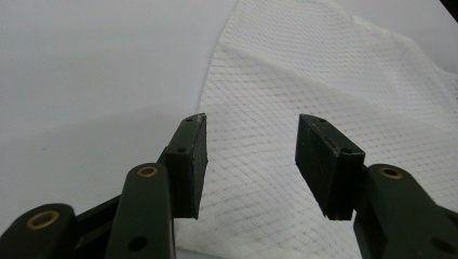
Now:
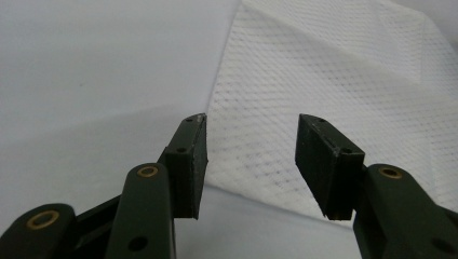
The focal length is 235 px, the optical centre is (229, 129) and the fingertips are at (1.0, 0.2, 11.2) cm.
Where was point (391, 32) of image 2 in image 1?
[377, 60]
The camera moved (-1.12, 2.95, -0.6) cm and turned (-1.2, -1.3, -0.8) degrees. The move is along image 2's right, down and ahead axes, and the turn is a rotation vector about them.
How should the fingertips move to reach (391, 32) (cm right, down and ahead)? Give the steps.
Same point in image 1: (377, 60)
Lens distortion: small
With the camera's turn undone = (377, 60) rotated by (1.2, 1.3, 0.8) degrees = (387, 56)
Disparity in y = 56 - 32 = 24 px
Pixels from centre = 56 - 129 = -73 px
Depth = (focal length * move down - pixels from centre * move ahead) / disparity = (235 * 2.95 - (-73) * (-0.6)) / 24 = (693.25 - 43.8) / 24 = 649.45 / 24 = 27.1 cm
Right of the camera ≈ 19.0 cm
Down from the camera ≈ -11.3 cm
Offset = (right, down, depth) - fingertips = (19.0, -11.3, 27.1) - (1.0, 0.2, 11.2) = (18.0, -11.5, 15.9) cm
Would closing now pinch that exact spot? no
